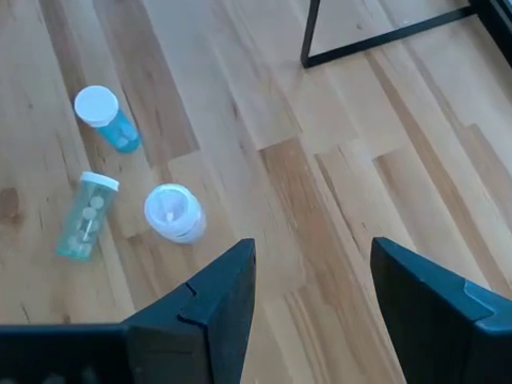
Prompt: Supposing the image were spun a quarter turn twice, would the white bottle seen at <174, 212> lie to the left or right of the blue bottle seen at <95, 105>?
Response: left

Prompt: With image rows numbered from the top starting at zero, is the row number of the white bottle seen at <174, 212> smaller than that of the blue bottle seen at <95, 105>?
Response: no

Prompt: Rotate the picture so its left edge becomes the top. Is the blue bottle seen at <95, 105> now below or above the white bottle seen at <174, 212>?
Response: above

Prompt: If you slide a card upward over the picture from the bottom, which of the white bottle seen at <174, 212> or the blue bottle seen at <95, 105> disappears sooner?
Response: the white bottle

